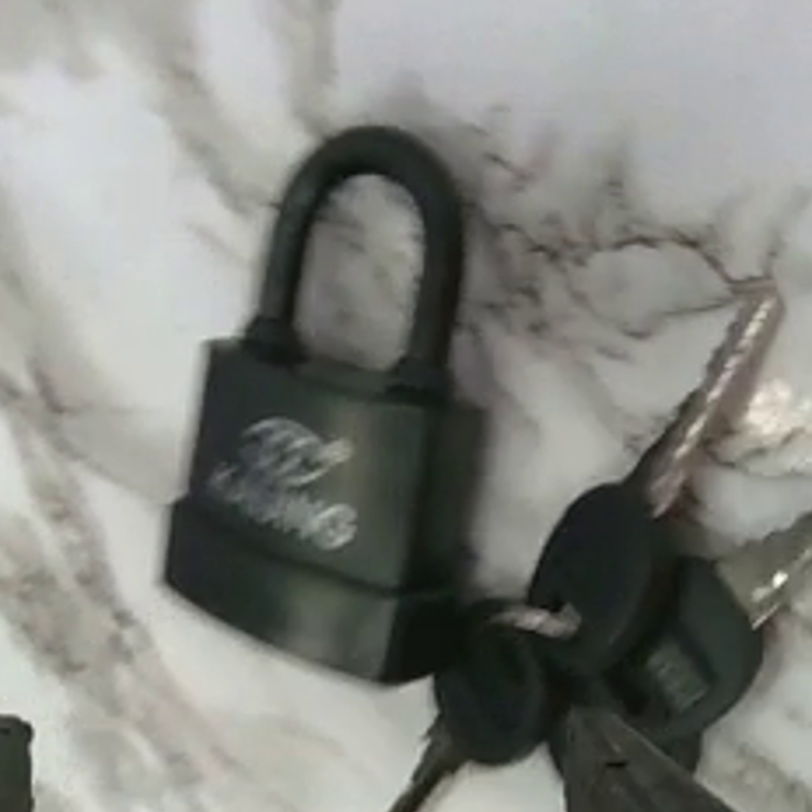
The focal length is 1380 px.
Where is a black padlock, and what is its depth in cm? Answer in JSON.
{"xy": [330, 470], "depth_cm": 22.6}
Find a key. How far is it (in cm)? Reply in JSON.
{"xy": [495, 691], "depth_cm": 23.3}
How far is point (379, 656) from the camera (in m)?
0.23
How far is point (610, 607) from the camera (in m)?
0.21
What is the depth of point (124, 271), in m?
0.29
